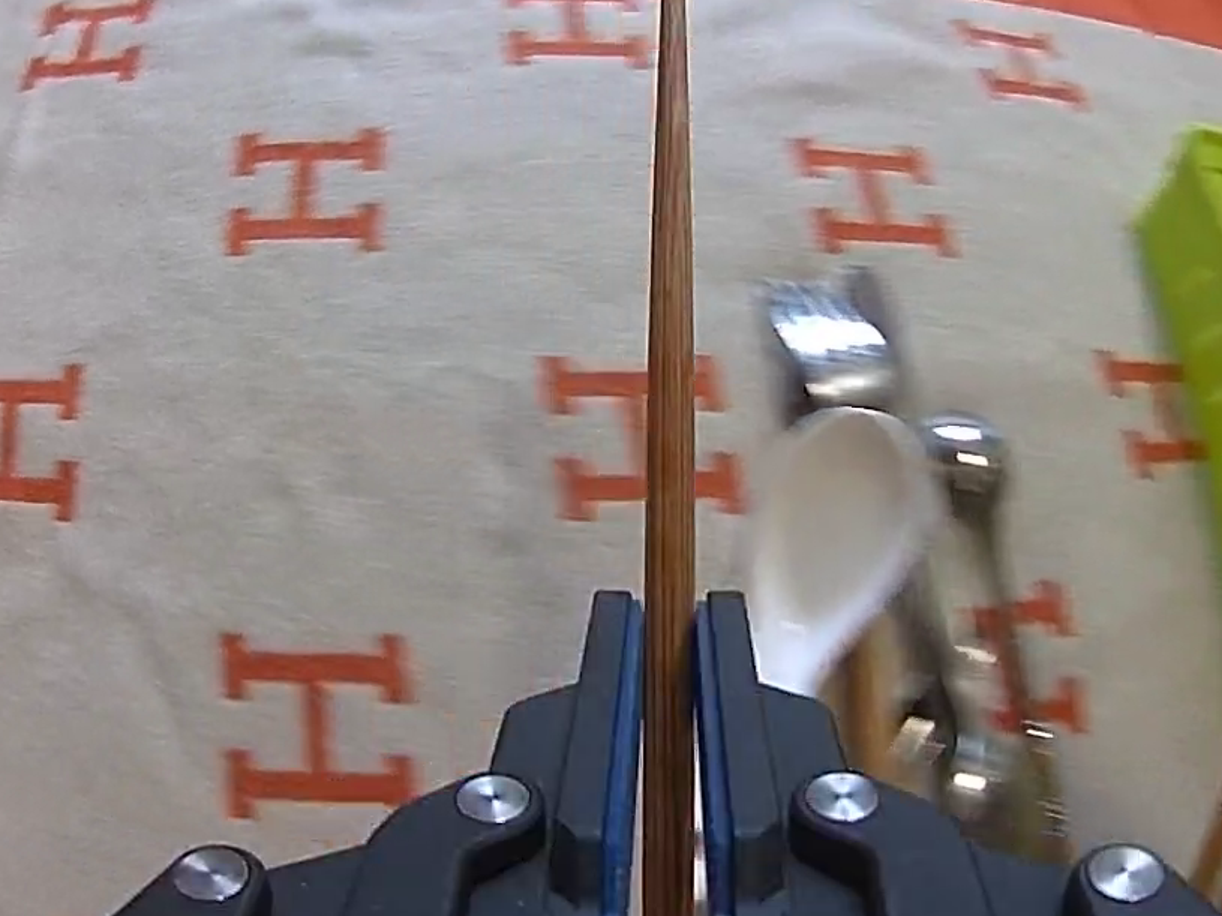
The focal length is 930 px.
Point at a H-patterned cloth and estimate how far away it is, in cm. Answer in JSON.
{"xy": [183, 456], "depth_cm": 21.1}
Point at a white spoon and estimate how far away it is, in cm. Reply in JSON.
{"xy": [849, 502], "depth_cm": 22.0}
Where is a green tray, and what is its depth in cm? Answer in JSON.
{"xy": [1216, 233], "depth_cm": 25.9}
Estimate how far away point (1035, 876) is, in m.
0.071
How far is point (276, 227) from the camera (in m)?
0.244
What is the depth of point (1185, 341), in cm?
28.1
